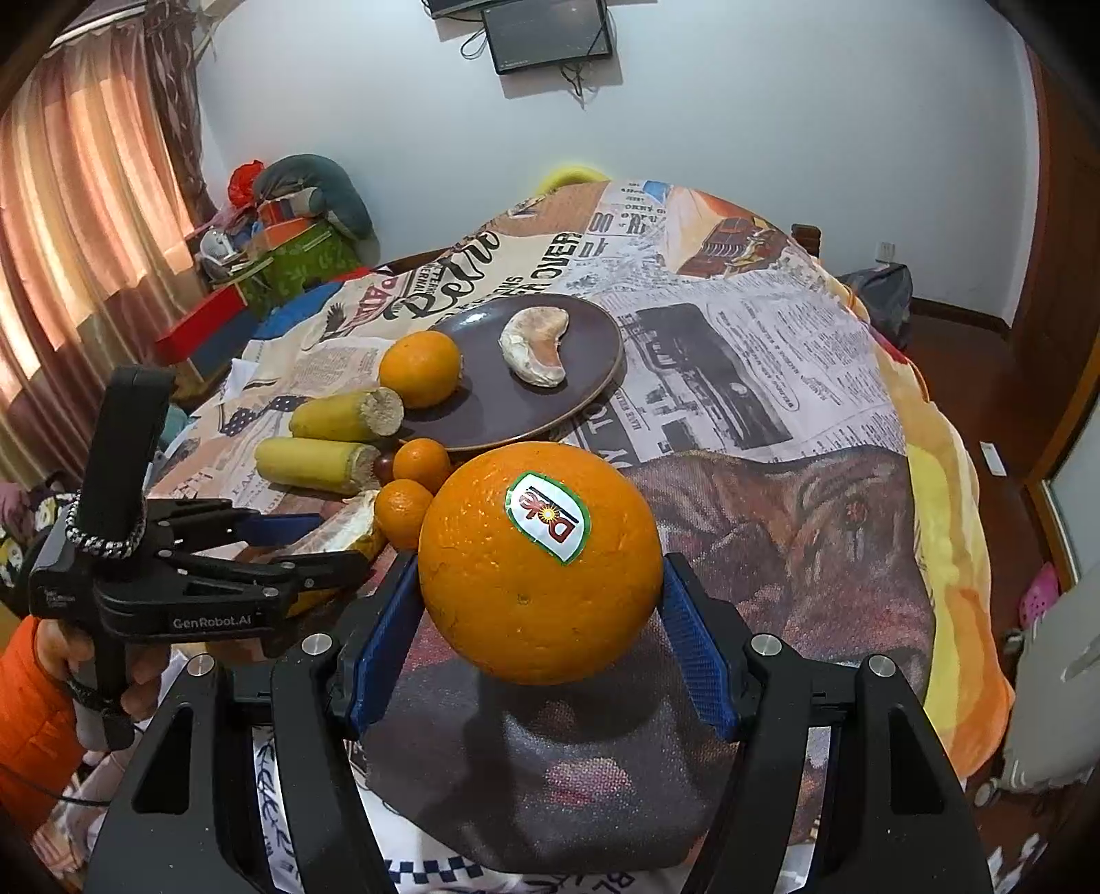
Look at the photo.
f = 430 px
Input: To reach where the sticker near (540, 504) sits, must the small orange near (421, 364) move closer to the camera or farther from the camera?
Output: closer
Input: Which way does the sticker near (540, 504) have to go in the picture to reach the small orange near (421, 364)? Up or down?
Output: up
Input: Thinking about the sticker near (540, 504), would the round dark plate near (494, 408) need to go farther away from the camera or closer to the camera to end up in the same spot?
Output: closer
